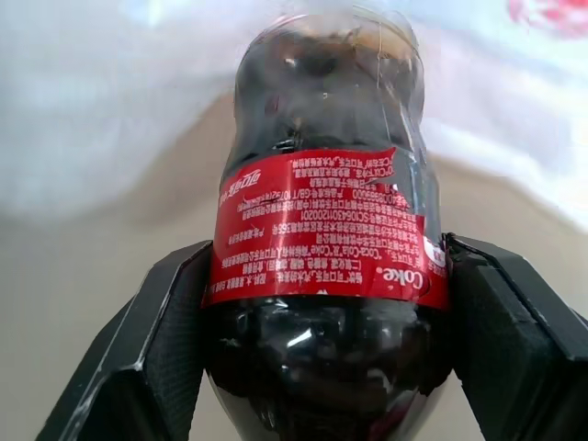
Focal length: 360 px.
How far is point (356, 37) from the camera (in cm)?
9.6
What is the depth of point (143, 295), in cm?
6.8
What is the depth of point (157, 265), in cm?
7.8
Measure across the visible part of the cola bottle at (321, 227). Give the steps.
Actual span: about 5.0 cm
Opposite edges: (215, 234), (438, 221)
Apparent span = sqrt((438 - 215)^2 + (234 - 221)^2) = 223 px
